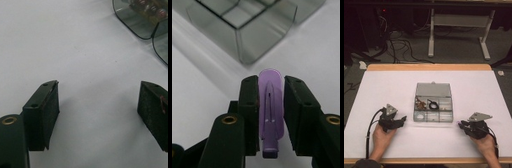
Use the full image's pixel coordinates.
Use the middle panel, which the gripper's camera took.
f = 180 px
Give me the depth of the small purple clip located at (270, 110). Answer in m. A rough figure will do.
The camera is separated from the small purple clip located at (270, 110) by 0.09 m.

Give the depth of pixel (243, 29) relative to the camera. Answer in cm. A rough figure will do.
Seen from the camera, pixel (243, 29) lies at a depth of 10 cm.

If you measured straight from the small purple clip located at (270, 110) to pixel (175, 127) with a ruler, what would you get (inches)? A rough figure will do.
The straight-line distance between the small purple clip located at (270, 110) and pixel (175, 127) is 3 in.

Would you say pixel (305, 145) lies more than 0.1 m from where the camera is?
No

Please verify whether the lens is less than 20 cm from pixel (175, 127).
Yes

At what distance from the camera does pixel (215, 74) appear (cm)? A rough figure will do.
The range from the camera to pixel (215, 74) is 14 cm.

